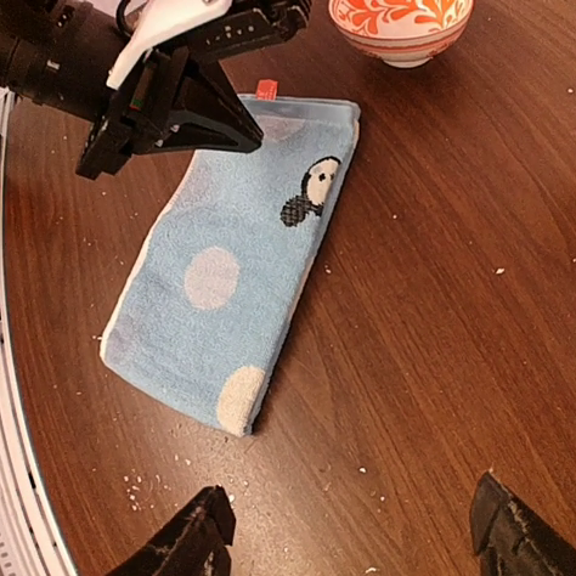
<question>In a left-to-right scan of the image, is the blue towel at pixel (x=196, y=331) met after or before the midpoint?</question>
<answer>before</answer>
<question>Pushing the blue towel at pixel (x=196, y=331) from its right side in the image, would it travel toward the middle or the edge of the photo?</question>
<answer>the edge</answer>
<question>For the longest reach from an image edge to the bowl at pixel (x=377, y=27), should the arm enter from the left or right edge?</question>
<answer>left</answer>
